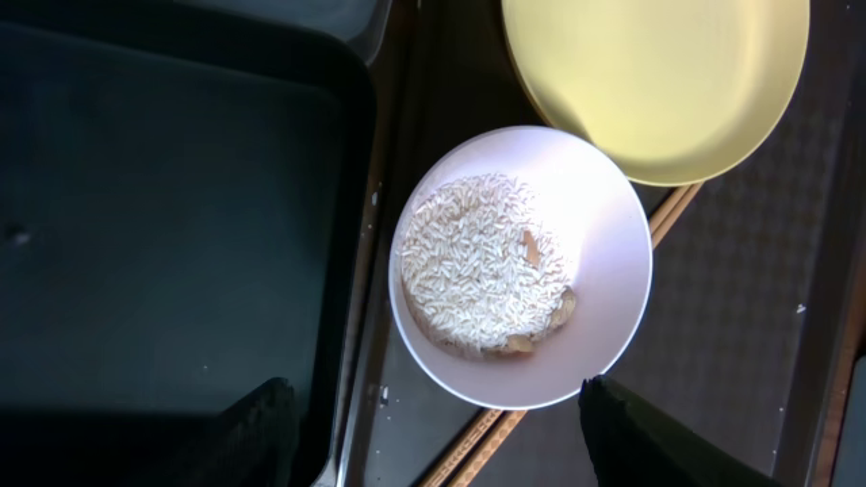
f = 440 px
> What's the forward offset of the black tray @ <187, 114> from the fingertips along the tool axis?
12.6 cm
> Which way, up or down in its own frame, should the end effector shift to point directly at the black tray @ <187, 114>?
up
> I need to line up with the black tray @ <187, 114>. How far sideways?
left: 10.9 cm
